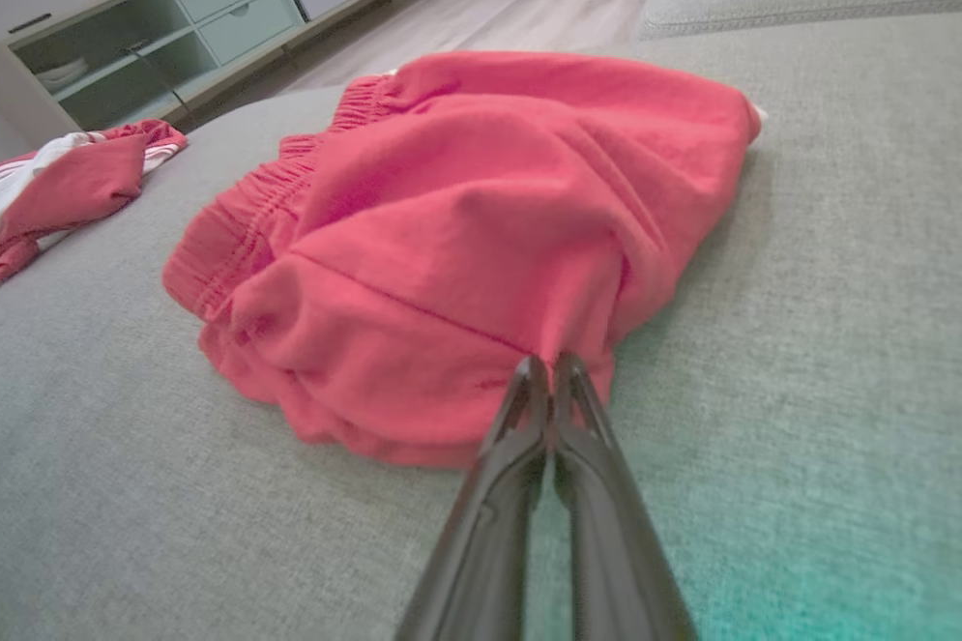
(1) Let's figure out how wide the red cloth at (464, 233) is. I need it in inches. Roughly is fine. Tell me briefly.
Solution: The width of the red cloth at (464, 233) is 6in.
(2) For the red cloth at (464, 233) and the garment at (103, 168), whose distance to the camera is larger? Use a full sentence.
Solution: Comparing the garment at (103, 168) and the red cloth at (464, 233), the more distant object is the garment.
